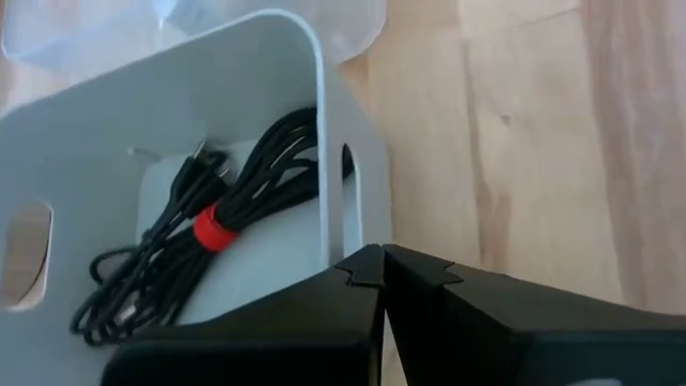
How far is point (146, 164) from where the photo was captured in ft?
0.763

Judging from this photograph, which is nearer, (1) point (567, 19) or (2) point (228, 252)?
(1) point (567, 19)

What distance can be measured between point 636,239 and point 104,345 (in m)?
0.268

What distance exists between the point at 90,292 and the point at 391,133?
198 mm

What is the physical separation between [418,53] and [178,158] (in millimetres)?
162

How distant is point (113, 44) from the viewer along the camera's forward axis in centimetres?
28.7

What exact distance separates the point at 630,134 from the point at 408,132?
0.286ft

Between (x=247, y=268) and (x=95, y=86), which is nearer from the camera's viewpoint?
(x=95, y=86)

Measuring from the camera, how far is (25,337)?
0.176 metres

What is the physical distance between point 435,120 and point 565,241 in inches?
2.95

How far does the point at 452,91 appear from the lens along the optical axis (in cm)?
16.2

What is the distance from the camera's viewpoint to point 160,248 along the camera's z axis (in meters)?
0.193

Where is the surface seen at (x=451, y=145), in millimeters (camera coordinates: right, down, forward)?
(49, -24, 159)

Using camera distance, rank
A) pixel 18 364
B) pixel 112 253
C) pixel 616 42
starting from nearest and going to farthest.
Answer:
pixel 616 42 < pixel 18 364 < pixel 112 253

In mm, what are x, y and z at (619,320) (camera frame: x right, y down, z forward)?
(32, 15, 40)

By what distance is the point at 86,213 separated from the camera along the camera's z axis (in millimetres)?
207

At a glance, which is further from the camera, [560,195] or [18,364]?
[18,364]

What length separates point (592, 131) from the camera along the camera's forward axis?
0.448ft

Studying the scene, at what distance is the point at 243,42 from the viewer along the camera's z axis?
0.439 feet

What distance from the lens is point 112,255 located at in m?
0.214

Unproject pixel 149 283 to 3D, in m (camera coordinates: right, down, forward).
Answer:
(-0.111, 0.049, 0.195)

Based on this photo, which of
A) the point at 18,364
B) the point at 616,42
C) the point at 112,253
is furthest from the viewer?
the point at 112,253

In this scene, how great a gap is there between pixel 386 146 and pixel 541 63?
75 mm
